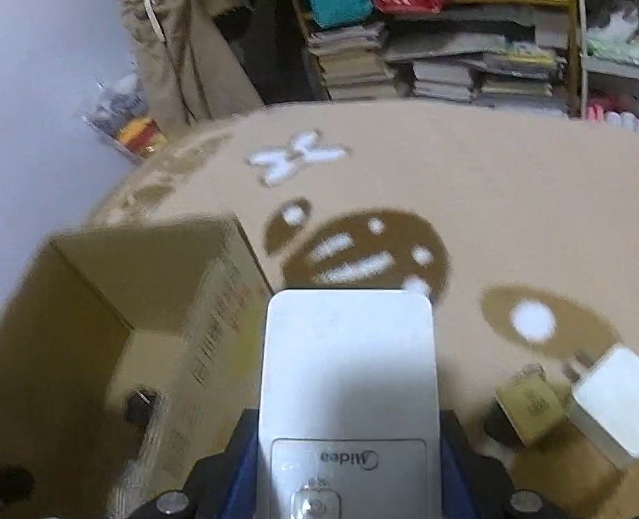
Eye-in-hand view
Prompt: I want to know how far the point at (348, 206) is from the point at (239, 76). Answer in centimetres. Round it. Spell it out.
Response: ninety-two centimetres

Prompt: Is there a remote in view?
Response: yes

